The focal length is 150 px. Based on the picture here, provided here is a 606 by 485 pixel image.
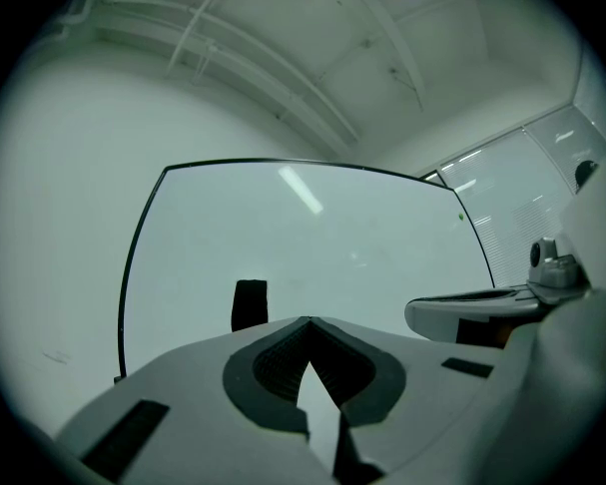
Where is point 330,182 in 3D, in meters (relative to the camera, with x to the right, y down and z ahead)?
(0.076, -0.165, 0.391)

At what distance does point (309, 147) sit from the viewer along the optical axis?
2229 mm

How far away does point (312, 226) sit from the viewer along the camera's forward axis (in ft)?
1.06

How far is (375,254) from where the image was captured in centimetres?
31.4

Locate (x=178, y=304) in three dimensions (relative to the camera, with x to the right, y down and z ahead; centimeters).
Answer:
(-22.6, 11.2, 21.6)

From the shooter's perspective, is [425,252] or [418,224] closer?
[425,252]

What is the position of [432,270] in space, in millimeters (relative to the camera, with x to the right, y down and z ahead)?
(340, 75, 318)

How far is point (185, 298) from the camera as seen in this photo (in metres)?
0.22

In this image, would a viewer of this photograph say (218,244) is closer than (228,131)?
Yes

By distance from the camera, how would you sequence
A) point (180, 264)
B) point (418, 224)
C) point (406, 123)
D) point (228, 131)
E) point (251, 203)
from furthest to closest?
point (406, 123) → point (228, 131) → point (418, 224) → point (251, 203) → point (180, 264)

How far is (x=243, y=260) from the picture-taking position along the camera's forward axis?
270 mm

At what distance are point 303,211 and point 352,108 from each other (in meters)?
2.58

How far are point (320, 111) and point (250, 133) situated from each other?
120.4cm

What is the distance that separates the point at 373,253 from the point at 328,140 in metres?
2.32

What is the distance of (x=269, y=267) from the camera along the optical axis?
272 mm

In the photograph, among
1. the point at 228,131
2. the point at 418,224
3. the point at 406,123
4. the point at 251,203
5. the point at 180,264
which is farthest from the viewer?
the point at 406,123

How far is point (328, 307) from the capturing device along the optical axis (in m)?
0.26

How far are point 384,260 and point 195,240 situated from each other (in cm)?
40.9

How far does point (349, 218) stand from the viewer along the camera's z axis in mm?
347

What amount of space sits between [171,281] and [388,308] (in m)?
0.43

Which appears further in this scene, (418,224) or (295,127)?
(295,127)

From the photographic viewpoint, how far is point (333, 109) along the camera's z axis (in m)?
1.66

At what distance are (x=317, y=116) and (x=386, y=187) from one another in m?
1.94
